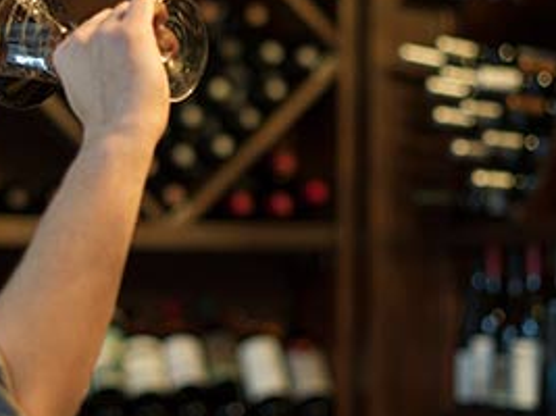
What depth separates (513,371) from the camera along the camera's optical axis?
3199 millimetres

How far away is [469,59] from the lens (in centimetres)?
343

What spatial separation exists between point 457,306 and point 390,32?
1.74ft

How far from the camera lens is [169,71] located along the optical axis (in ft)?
4.44

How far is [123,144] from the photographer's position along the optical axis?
1.15 metres

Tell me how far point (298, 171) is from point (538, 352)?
73cm

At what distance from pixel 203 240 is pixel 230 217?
119 mm

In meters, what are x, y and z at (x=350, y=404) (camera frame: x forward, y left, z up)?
(3.57, -0.14, -0.37)

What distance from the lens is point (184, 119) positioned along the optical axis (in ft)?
11.2

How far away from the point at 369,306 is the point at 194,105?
503 mm

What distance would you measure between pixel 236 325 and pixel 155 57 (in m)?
2.46

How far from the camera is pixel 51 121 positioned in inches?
134

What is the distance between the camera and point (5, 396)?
106 centimetres

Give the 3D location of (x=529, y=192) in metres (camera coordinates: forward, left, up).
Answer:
(3.22, -0.42, 0.03)

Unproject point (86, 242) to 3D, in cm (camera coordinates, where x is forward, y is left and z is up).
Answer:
(112, 11, -2)

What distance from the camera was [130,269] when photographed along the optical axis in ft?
12.0

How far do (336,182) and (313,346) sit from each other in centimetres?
31

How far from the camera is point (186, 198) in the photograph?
3.47m
